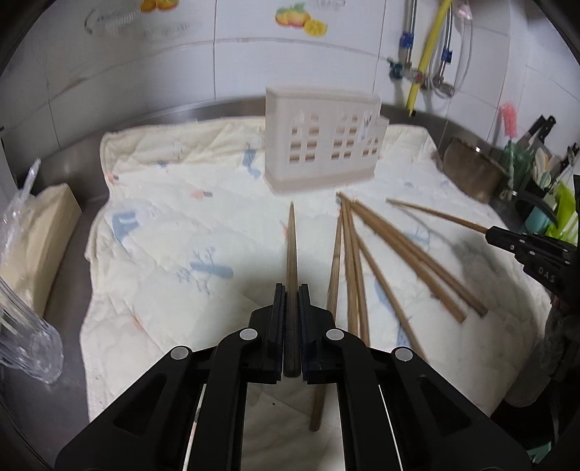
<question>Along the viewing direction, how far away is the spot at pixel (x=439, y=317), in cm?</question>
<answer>18.4cm.</answer>
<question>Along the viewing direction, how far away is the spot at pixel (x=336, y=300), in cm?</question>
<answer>20.0cm.</answer>
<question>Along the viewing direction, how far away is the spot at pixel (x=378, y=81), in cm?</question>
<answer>38.4cm.</answer>
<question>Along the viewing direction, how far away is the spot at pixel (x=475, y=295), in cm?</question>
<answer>20.2cm.</answer>
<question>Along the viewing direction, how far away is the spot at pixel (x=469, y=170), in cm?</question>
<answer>34.3cm.</answer>
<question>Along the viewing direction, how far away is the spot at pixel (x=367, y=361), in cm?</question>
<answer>6.3cm.</answer>
